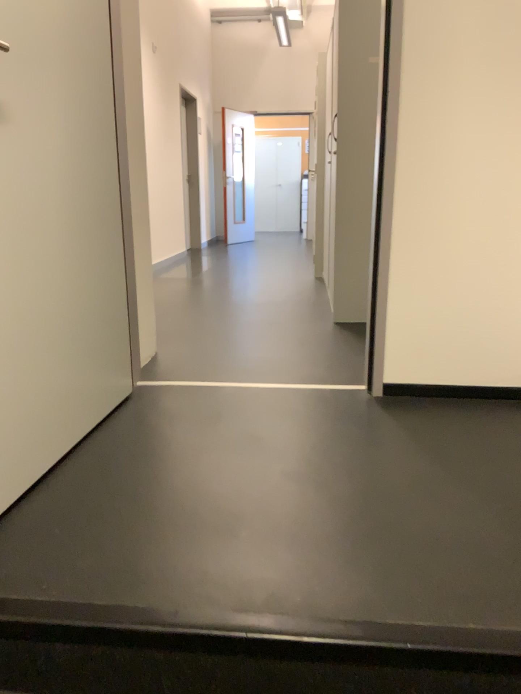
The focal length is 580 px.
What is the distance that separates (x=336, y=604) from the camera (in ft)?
3.44

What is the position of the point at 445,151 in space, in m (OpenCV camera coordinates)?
(0.62, -0.63, 1.94)

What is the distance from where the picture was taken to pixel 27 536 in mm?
1263

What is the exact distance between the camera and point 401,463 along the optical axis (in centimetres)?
160

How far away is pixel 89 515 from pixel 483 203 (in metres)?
1.57

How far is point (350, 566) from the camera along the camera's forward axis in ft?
3.79

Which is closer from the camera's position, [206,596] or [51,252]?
[206,596]

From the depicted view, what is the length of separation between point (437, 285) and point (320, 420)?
64 centimetres

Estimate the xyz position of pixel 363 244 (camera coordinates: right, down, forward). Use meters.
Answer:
(0.60, -0.55, 3.32)

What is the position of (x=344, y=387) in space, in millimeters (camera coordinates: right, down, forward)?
(327, 186, 2232)

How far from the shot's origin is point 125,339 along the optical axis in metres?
2.15

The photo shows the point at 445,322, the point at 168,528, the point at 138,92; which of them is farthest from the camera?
the point at 138,92

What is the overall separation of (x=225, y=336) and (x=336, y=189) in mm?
1091

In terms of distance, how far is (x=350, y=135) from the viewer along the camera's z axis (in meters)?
3.27

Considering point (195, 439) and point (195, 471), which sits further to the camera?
point (195, 439)

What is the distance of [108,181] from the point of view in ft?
6.38

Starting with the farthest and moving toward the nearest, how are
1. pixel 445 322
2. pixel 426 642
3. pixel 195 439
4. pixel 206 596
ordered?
pixel 445 322, pixel 195 439, pixel 206 596, pixel 426 642

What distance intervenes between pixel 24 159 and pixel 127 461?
32.5 inches

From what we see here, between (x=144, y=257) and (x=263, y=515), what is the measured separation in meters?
1.48

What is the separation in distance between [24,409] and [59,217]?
52 cm

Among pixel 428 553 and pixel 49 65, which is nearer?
pixel 428 553

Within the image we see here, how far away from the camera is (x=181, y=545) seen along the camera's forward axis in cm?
123

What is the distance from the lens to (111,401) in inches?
78.3
